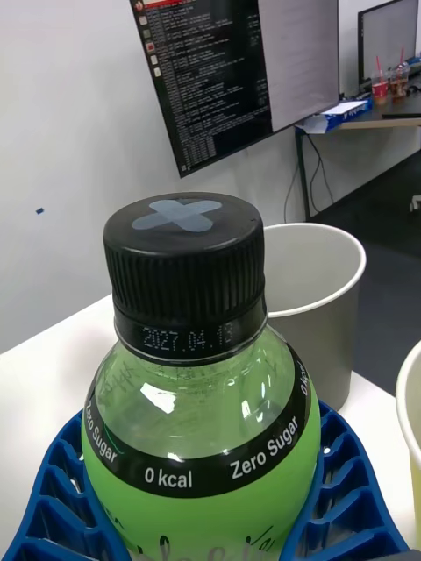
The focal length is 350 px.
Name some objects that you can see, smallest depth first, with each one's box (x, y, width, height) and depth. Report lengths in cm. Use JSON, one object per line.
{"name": "gray cup", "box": [265, 224, 102, 186], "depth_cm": 52.1}
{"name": "black computer monitor", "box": [130, 0, 209, 176], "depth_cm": 150.6}
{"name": "white paper sheet", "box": [322, 101, 44, 14], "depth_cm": 184.3}
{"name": "plastic cup with straw", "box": [390, 47, 20, 53], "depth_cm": 187.2}
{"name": "plastic cup with straw", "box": [372, 55, 17, 49], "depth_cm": 187.7}
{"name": "black computer monitor", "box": [358, 0, 60, 87], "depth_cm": 198.7}

